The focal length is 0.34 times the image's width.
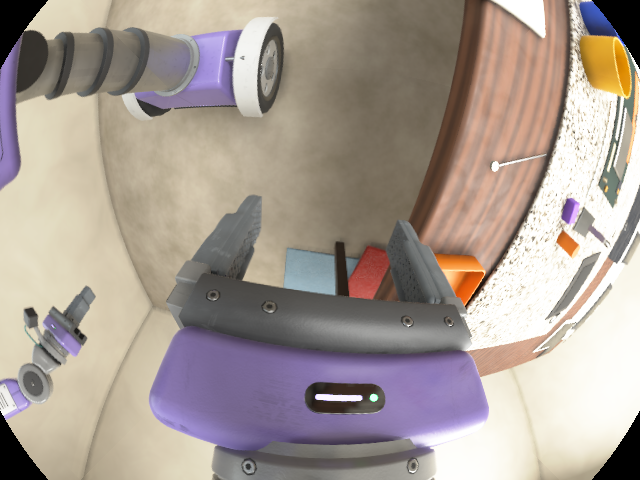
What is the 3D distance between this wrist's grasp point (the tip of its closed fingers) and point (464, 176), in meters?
0.17

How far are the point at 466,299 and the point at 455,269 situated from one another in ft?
0.27

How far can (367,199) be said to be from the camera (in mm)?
1008

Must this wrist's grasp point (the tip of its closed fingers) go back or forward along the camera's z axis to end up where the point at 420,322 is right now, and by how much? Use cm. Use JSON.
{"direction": "back", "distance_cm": 9.0}

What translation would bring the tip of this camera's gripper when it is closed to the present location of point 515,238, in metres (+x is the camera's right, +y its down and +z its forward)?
(0.277, 0.009, 0.074)

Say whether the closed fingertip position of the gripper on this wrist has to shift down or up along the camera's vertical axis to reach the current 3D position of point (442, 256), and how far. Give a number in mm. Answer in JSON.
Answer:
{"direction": "down", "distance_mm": 32}

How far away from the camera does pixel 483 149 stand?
0.580 ft

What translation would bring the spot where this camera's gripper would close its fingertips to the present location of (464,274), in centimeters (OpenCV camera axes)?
(20.9, 6.2, 12.0)

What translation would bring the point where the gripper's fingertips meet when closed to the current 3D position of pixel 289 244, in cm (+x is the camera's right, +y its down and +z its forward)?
(-17.0, 3.5, 101.8)

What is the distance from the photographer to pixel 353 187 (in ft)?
3.21

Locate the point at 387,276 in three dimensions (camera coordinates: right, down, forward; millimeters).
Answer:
(105, 57, 325)

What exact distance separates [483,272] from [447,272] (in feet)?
0.18

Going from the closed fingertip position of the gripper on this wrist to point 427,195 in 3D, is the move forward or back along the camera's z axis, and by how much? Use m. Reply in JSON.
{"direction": "forward", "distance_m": 0.082}

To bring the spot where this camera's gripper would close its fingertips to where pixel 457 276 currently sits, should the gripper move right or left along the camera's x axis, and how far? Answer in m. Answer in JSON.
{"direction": "right", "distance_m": 0.198}

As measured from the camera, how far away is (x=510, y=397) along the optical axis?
48.96 inches

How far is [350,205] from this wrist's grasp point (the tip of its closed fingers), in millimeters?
901

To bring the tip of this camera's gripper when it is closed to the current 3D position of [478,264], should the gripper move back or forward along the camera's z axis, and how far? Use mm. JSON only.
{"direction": "forward", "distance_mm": 84}

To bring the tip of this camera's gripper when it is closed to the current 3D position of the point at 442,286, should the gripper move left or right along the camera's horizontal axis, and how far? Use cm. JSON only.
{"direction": "right", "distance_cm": 5.4}

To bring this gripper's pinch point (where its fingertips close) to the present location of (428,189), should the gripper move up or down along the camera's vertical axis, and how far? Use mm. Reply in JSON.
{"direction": "up", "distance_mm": 49}

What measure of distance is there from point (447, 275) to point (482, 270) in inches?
2.21
